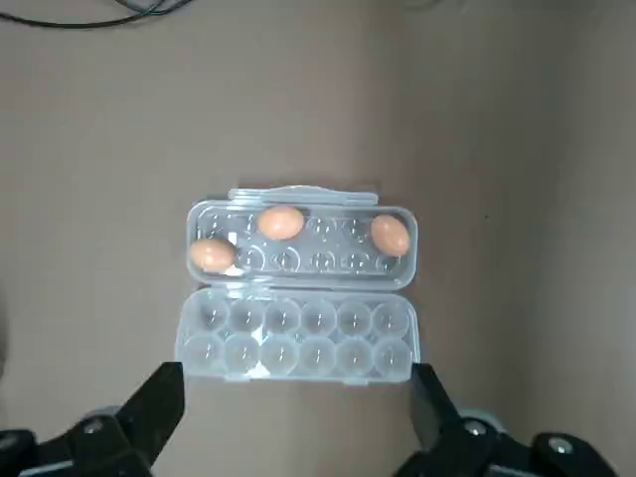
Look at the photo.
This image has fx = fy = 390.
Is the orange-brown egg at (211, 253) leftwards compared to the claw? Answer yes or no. Yes.
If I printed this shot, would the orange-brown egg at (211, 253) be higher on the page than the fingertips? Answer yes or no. Yes.
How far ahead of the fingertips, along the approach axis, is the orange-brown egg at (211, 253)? Approximately 328 mm.
